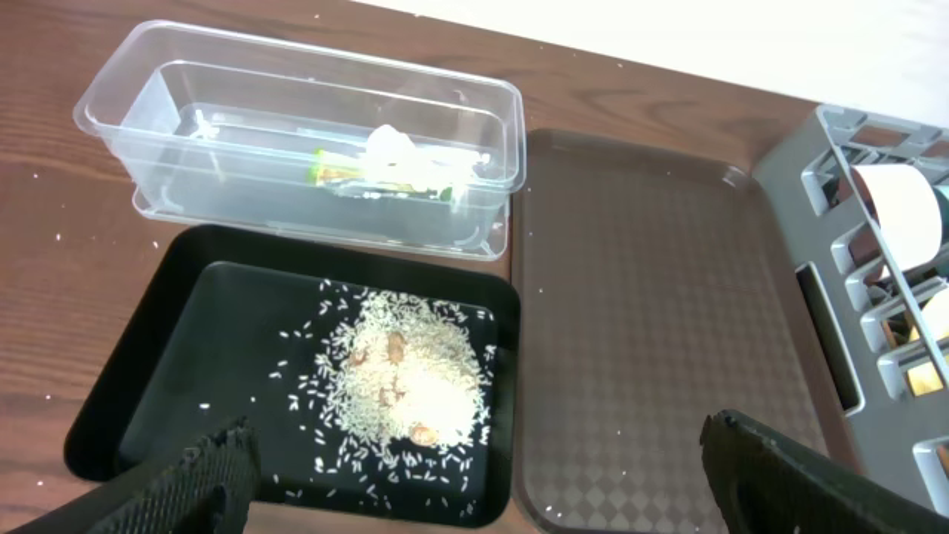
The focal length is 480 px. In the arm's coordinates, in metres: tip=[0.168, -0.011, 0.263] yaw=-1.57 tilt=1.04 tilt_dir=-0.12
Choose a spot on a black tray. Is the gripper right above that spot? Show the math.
Black tray: pixel (239, 288)
Spot straight below the gripper: (392, 533)
Gap right in the image ≈ -0.141 m
Gap up in the image ≈ 0.172 m
Image right, in the arm's axes = (cos(yaw), sin(yaw)) = (cos(-1.57), sin(-1.57)) = (0.001, -1.000)
Image up, in the arm's axes = (-sin(yaw), cos(yaw)) = (1.000, 0.001)
Move = gap right * image right + gap up * image up = -0.141 * (0.001, -1.000) + 0.172 * (1.000, 0.001) = (0.172, 0.141) m
Goal = tip + move = (0.168, -0.011) + (0.172, 0.141) = (0.340, 0.130) m
Length of the move = sqrt(0.172^2 + 0.141^2) = 0.222 m
Lined up (within 0.02 m)? 0.222 >= 0.02, so no
